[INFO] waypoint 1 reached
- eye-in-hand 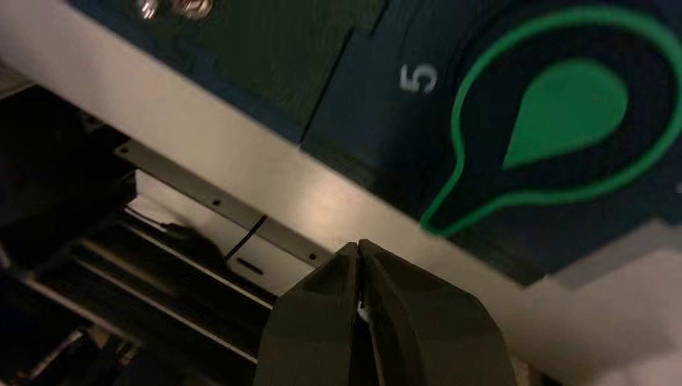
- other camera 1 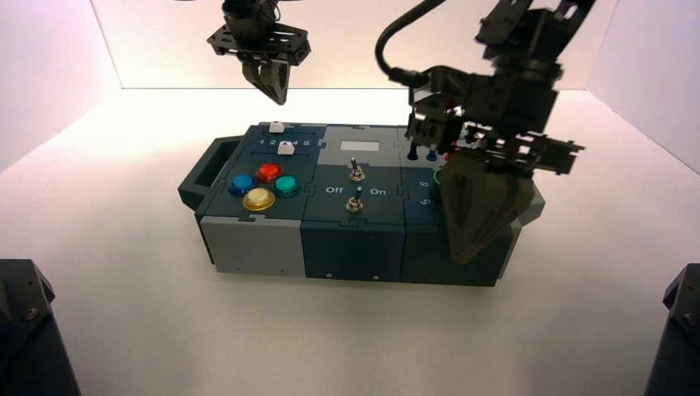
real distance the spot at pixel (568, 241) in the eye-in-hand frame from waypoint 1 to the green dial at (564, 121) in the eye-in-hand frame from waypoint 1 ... 2 inches
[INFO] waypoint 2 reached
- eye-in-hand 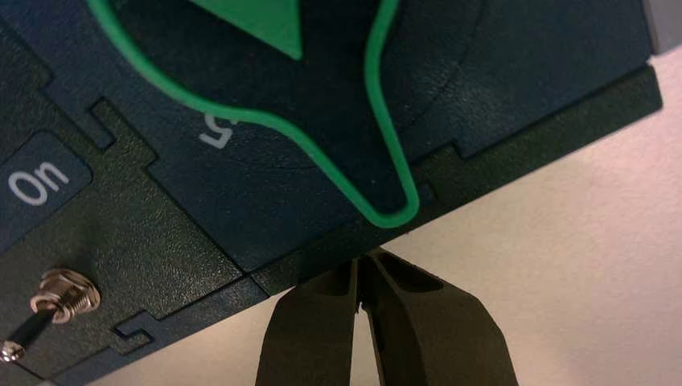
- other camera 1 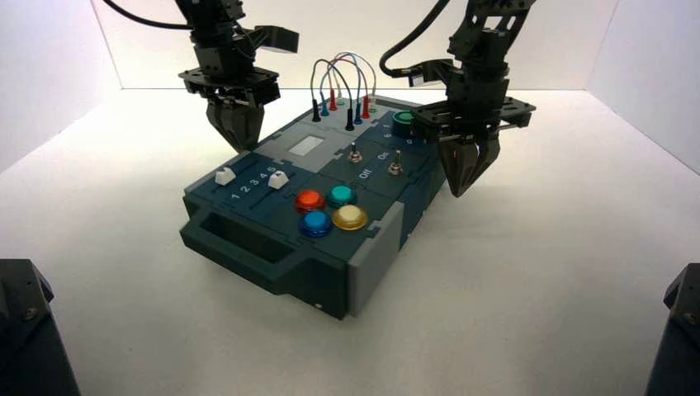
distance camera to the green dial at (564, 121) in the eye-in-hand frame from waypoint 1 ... 3 inches
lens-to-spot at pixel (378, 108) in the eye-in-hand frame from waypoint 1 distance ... 4 inches
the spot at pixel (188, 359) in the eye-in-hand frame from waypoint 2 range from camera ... 10 inches
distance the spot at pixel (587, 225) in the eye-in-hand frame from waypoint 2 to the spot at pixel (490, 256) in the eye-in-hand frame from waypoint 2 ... 2 inches
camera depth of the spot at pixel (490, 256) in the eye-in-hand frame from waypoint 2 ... 7 inches
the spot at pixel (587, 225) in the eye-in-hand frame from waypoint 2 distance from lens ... 7 inches
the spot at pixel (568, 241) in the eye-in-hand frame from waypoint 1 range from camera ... 4 inches
